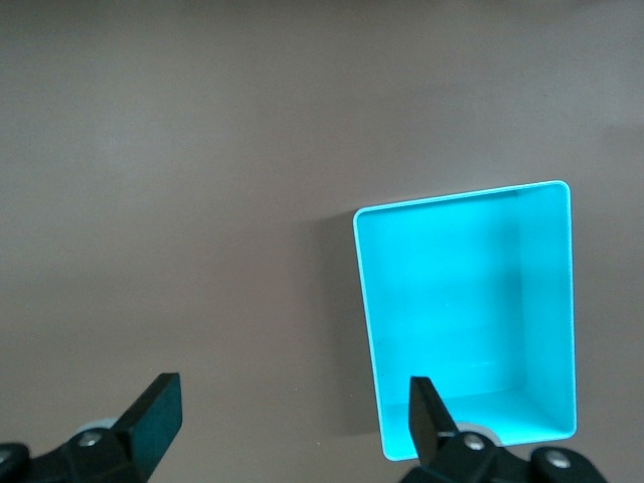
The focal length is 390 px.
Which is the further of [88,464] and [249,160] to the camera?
[249,160]

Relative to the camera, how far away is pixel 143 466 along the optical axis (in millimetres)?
118

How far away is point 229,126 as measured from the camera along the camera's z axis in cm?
51.0

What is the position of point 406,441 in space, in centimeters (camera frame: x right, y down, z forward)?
(10.8, 26.3, 51.3)

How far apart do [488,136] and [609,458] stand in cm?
52.6

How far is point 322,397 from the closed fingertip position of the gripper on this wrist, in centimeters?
44.8

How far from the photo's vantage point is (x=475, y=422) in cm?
52.5

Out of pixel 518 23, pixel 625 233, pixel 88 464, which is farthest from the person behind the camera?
pixel 625 233

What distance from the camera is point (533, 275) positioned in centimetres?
51.4

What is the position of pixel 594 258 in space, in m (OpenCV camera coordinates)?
(0.377, 0.021, 0.539)

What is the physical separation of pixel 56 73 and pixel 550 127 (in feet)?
2.13

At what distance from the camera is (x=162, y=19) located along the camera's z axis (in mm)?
487

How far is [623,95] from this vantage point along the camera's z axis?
50.2cm

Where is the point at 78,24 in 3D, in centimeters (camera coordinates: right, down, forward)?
(-31.1, -27.7, 48.9)

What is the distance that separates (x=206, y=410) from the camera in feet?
1.91

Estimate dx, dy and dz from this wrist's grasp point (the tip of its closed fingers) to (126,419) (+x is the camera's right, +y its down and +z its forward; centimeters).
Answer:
(-4.9, -0.7, -4.8)

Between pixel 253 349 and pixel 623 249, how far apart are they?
1.775 ft

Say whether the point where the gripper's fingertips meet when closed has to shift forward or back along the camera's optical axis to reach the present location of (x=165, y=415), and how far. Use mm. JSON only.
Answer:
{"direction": "back", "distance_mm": 29}

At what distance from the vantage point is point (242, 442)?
59.2 cm

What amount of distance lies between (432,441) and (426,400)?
13 mm

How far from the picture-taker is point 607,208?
52.7 centimetres

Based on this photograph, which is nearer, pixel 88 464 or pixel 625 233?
pixel 88 464

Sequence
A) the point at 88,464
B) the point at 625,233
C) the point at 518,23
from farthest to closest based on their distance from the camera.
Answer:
1. the point at 625,233
2. the point at 518,23
3. the point at 88,464

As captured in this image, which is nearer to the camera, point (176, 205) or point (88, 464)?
point (88, 464)

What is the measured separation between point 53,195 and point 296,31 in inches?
15.44

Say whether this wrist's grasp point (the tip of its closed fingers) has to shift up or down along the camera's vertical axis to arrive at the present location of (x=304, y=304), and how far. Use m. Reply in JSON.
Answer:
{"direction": "down", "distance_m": 0.027}

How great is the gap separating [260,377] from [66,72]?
48.8 centimetres
